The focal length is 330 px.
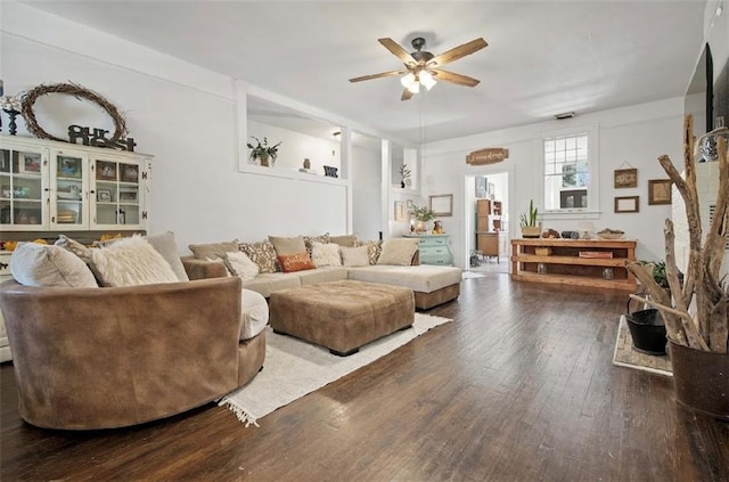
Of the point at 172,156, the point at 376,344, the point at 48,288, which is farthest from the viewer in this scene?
the point at 172,156

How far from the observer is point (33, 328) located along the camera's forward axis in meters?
1.53

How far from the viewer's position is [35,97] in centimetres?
283

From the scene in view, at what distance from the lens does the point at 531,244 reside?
5980mm

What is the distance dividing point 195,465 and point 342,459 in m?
0.61

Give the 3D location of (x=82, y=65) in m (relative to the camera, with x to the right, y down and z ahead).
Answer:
(-2.71, -1.69, 3.21)

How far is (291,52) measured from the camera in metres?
3.72

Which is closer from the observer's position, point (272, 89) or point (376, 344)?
point (376, 344)

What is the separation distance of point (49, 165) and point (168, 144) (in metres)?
1.21

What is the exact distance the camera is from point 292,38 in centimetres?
342

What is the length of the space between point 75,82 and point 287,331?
3088 mm

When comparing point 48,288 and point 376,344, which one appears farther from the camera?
point 376,344

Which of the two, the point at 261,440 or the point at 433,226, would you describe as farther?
the point at 433,226

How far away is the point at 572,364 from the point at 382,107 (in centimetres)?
449

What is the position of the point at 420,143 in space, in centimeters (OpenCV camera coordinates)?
(133, -231, 784)

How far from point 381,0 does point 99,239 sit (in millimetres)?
3291

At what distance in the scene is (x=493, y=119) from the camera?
6094mm

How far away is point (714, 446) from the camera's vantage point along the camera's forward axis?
1464 mm

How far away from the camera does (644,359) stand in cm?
238

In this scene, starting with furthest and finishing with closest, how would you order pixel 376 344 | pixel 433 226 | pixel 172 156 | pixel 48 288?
1. pixel 433 226
2. pixel 172 156
3. pixel 376 344
4. pixel 48 288

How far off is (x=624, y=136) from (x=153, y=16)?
6.78 meters

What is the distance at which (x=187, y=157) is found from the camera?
3959mm

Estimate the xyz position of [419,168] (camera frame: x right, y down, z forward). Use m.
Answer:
(1.32, -1.74, 7.97)
